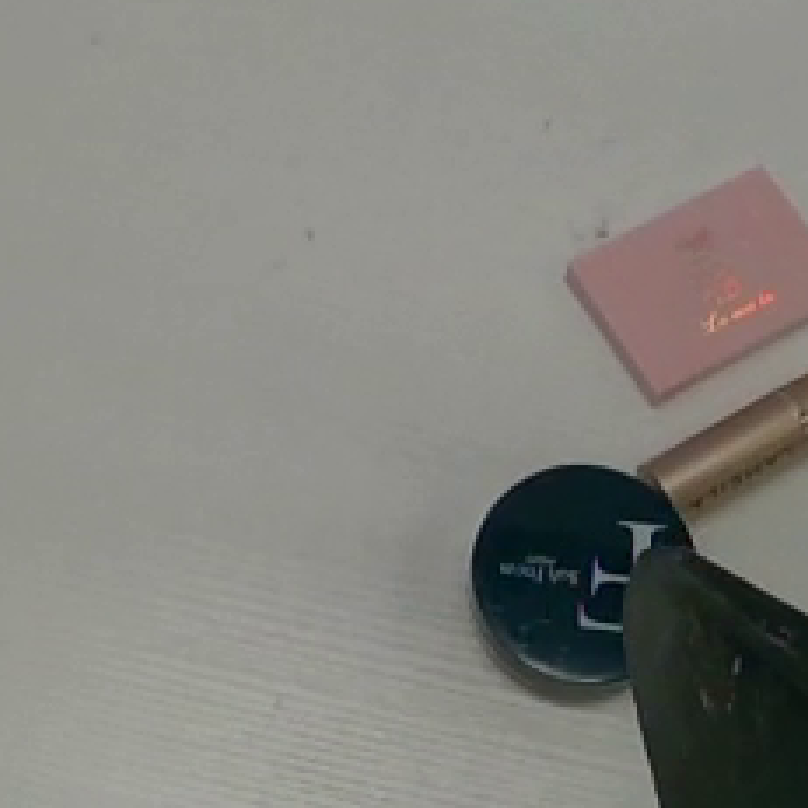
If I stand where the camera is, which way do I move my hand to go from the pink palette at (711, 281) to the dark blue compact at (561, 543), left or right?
left
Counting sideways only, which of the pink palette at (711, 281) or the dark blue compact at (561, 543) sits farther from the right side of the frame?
the dark blue compact
